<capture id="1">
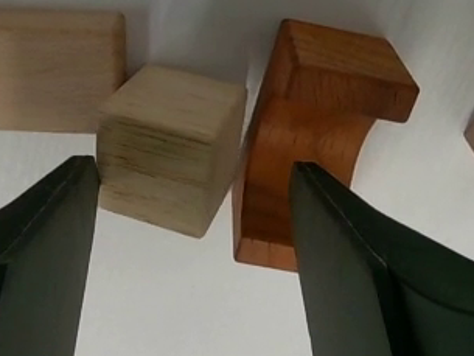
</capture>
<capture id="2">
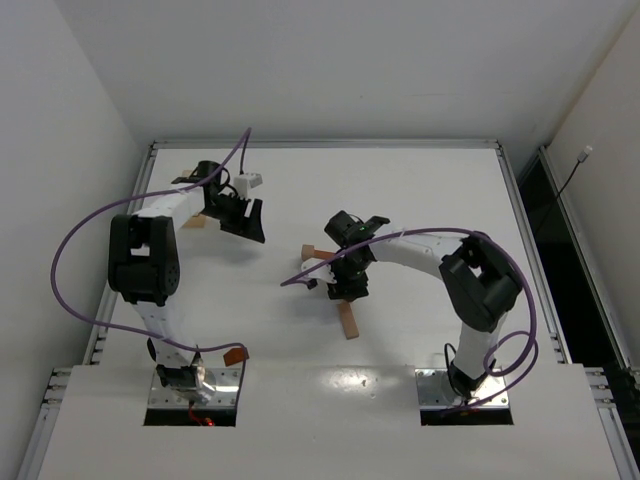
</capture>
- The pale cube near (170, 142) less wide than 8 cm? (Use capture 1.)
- Yes
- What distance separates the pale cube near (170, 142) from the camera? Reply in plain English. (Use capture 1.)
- Along the camera's viewing axis, the pale cube near (170, 142) is 14.2 cm out.
